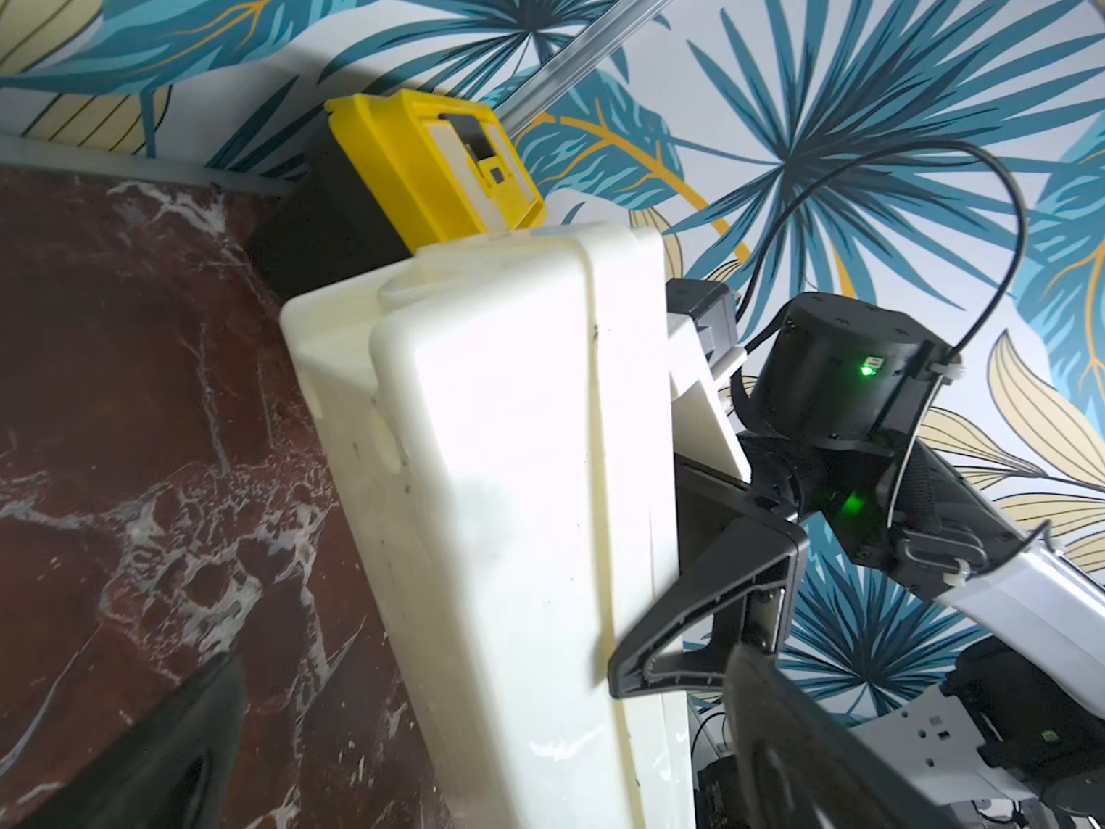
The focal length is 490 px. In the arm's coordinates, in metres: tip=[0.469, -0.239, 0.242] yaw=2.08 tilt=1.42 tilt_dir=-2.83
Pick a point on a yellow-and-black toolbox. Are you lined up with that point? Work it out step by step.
Yellow-and-black toolbox: pixel (436, 163)
Where the gripper would land if lowered vertically: (18, 824)
Gap right in the image ≈ -0.010 m, ignoring height (the point only appears right of the landing spot because of the viewpoint)
Gap up in the image ≈ 0.318 m
Image right, in the arm's axes = (cos(yaw), sin(yaw)) = (cos(2.08), sin(2.08)) = (-0.487, 0.873)
Image up, in the arm's axes = (-sin(yaw), cos(yaw)) = (-0.873, -0.487)
Move = gap right · image right + gap up · image up = -0.010 · (-0.487, 0.873) + 0.318 · (-0.873, -0.487) = (-0.273, -0.164) m
Target = tip + move = (0.469, -0.239) + (-0.273, -0.164) = (0.196, -0.403) m
Length of the move = √((-0.273)² + (-0.164)²) = 0.318 m
Lined up (within 0.02 m)? 0.318 ≥ 0.02, so no
